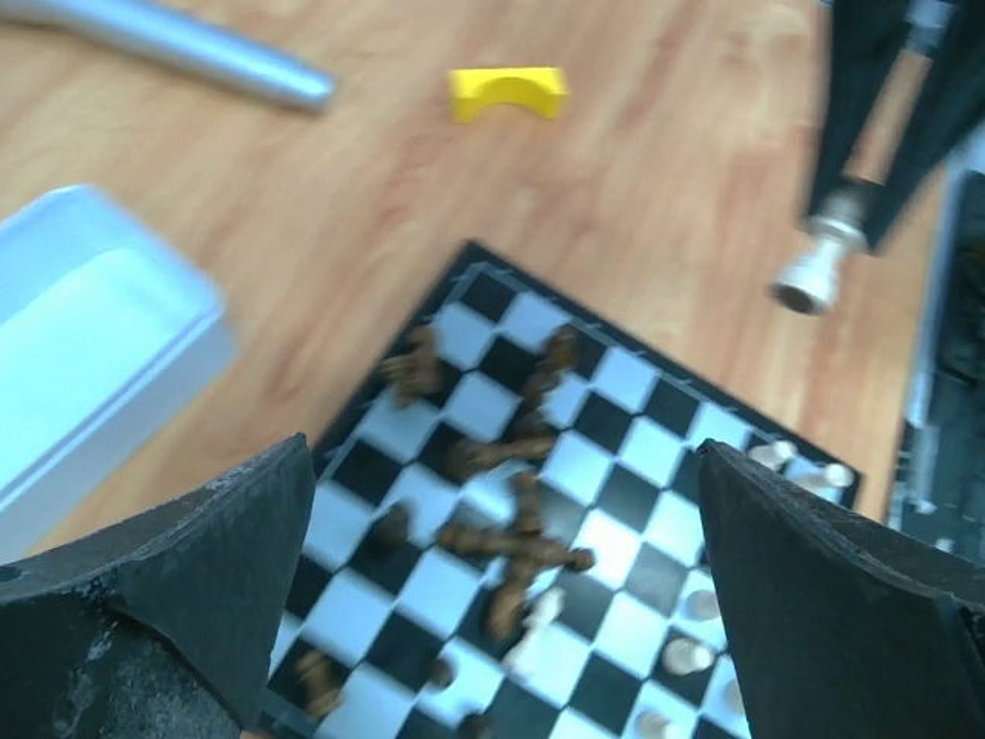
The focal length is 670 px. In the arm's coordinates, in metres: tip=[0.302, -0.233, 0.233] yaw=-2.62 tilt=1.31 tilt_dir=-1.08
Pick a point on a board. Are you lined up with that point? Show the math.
Board: pixel (388, 611)
Going straight down, the gripper lands at: (449, 574)
Gap right in the picture ≈ -0.028 m
Gap up in the picture ≈ -0.019 m
Picture right, in the arm's axes = (cos(yaw), sin(yaw)) = (cos(-2.62), sin(-2.62)) = (-0.867, -0.498)
Picture up, in the arm's axes = (-sin(yaw), cos(yaw)) = (0.498, -0.867)
Move = gap right × picture right + gap up × picture up = -0.028 × (-0.867, -0.498) + (-0.019) × (0.498, -0.867) = (0.015, 0.030) m
Goal = tip + move = (0.302, -0.233) + (0.015, 0.030) = (0.317, -0.203) m
Length of the move = √(0.015² + 0.030²) = 0.034 m
Lined up (within 0.02 m)? 0.034 ≥ 0.02, so no
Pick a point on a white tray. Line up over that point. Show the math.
White tray: pixel (31, 357)
Going straight down, the gripper lands at: (449, 574)
Gap right in the picture ≈ -0.224 m
Gap up in the picture ≈ 0.101 m
Picture right, in the arm's axes = (cos(yaw), sin(yaw)) = (cos(-2.62), sin(-2.62)) = (-0.867, -0.498)
Picture up, in the arm's axes = (-sin(yaw), cos(yaw)) = (0.498, -0.867)
Move = gap right × picture right + gap up × picture up = -0.224 × (-0.867, -0.498) + 0.101 × (0.498, -0.867) = (0.245, 0.024) m
Goal = tip + move = (0.302, -0.233) + (0.245, 0.024) = (0.547, -0.209) m
Length of the move = √(0.245² + 0.024²) = 0.246 m
Lined up to begin with (within 0.02 m)? 0.246 ≥ 0.02, so no
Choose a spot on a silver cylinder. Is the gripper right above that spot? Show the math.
Silver cylinder: pixel (180, 34)
Going straight down, the gripper lands at: (449, 574)
Gap right in the picture ≈ -0.183 m
Gap up in the picture ≈ 0.310 m
Picture right, in the arm's axes = (cos(yaw), sin(yaw)) = (cos(-2.62), sin(-2.62)) = (-0.867, -0.498)
Picture up, in the arm's axes = (-sin(yaw), cos(yaw)) = (0.498, -0.867)
Move = gap right × picture right + gap up × picture up = -0.183 × (-0.867, -0.498) + 0.310 × (0.498, -0.867) = (0.313, -0.178) m
Goal = tip + move = (0.302, -0.233) + (0.313, -0.178) = (0.615, -0.411) m
Length of the move = √(0.313² + (-0.178)²) = 0.360 m
Lined up (within 0.02 m)? 0.360 ≥ 0.02, so no
